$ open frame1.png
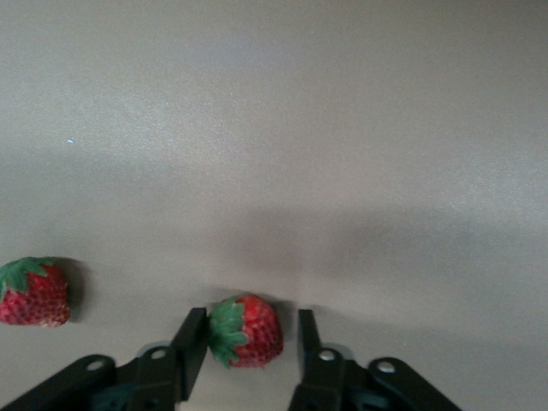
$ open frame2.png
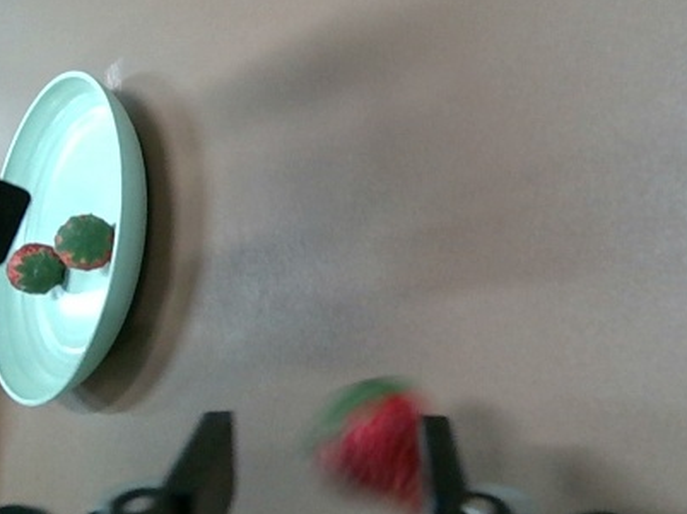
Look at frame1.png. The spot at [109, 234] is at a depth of 16.4 cm.
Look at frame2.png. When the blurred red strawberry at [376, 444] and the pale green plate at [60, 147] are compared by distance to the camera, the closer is the blurred red strawberry.
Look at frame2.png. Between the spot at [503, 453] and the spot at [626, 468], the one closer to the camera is the spot at [626, 468].
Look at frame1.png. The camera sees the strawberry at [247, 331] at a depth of 13.9 cm.
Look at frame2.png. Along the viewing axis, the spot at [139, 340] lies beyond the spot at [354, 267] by 10.8 cm.
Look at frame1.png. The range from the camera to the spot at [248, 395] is 16.9 cm.
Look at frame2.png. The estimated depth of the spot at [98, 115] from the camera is 41.2 cm.
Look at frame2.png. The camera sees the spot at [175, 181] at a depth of 35.4 cm.
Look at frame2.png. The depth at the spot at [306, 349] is 26.7 cm.
